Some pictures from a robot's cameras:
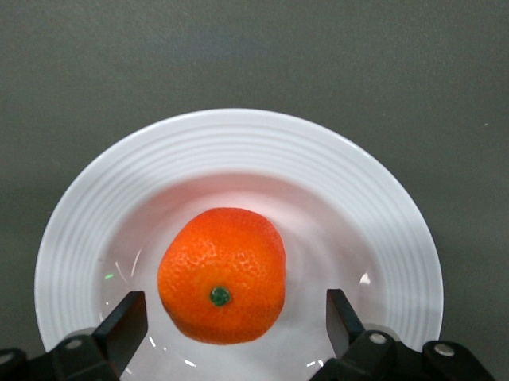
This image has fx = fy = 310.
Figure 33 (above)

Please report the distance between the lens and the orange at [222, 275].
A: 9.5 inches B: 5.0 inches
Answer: B
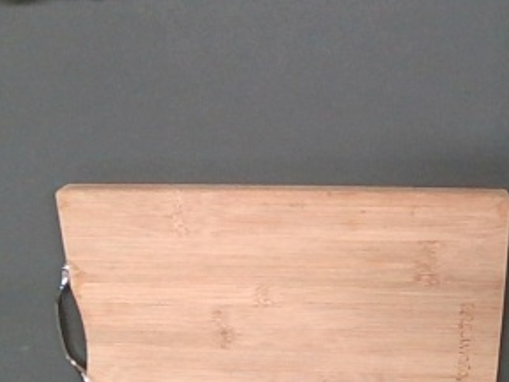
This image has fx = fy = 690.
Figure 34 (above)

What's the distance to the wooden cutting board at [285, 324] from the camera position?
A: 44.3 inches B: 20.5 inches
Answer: B
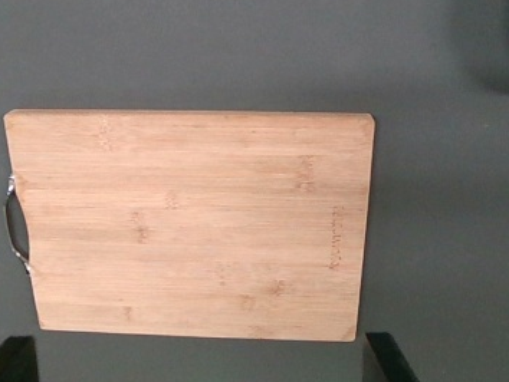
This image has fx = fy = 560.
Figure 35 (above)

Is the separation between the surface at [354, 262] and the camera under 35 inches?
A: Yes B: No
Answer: A
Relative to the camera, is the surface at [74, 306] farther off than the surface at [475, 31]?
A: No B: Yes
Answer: B
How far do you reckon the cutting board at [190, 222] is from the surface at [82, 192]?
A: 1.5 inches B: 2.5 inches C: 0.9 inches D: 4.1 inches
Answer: D
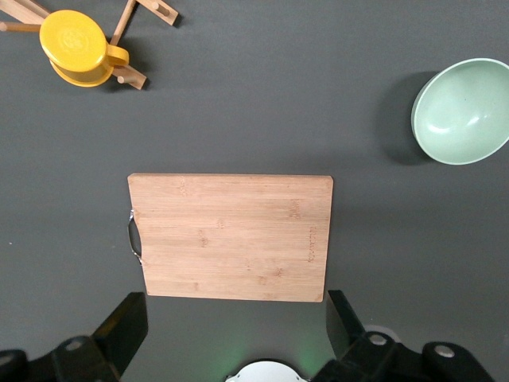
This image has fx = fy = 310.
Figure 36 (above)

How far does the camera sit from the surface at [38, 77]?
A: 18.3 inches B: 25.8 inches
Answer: A
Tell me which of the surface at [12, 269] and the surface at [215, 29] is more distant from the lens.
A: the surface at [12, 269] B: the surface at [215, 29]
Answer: A
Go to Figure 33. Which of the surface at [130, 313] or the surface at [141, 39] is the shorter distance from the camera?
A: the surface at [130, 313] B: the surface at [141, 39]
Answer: A
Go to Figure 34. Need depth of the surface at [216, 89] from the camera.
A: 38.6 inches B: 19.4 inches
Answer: B
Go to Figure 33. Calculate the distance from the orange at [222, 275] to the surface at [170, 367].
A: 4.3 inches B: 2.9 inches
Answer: A
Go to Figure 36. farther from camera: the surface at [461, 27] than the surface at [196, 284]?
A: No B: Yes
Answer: A
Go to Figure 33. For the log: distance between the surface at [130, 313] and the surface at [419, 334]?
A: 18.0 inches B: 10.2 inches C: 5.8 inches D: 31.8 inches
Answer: C
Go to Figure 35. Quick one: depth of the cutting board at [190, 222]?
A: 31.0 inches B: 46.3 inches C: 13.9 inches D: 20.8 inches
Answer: D
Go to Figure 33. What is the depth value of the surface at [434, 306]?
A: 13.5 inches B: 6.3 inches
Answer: B
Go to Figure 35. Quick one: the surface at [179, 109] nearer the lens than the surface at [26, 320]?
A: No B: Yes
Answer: B
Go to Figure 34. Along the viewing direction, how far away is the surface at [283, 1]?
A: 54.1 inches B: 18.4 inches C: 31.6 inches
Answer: B
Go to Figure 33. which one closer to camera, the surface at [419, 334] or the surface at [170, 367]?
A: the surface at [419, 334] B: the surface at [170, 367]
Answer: A
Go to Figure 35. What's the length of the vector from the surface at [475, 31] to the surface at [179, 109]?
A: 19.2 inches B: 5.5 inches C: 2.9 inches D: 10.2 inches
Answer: D
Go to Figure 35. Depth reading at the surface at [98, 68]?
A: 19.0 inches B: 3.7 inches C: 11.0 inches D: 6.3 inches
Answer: A
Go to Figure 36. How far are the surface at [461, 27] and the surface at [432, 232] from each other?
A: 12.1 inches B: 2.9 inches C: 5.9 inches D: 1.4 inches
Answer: A
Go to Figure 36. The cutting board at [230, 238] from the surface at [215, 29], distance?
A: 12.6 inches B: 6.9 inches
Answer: A
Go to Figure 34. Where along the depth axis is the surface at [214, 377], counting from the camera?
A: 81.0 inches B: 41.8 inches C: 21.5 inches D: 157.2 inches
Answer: C
